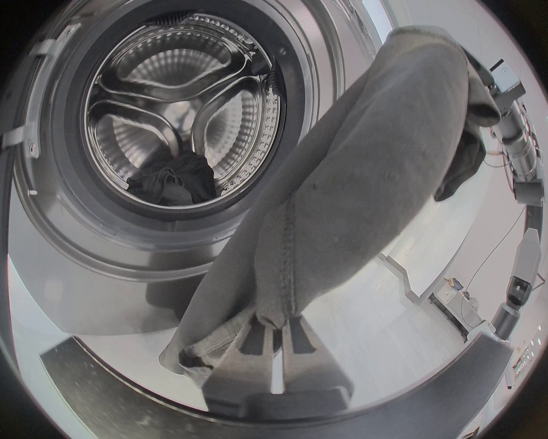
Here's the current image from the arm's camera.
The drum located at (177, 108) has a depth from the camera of 27 centimetres.
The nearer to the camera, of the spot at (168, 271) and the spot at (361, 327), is the spot at (168, 271).
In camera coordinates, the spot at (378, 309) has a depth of 77 centimetres.
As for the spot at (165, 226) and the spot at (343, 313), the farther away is the spot at (343, 313).
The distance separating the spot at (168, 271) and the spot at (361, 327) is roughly 86 centimetres.
